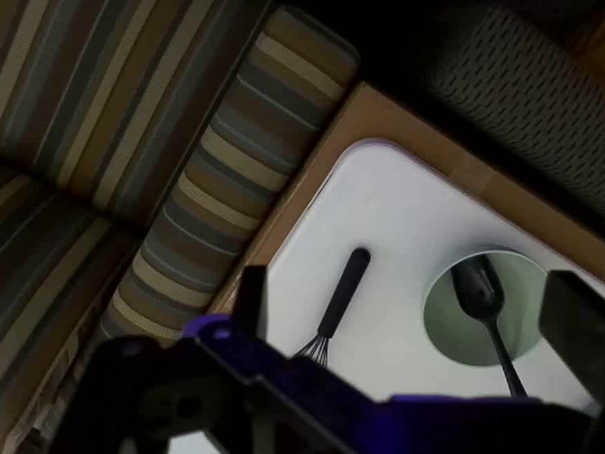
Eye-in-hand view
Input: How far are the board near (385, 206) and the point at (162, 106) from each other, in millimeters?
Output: ~424mm.
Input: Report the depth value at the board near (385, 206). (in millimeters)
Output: ~602mm.
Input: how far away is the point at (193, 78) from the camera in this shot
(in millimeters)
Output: ~803mm.
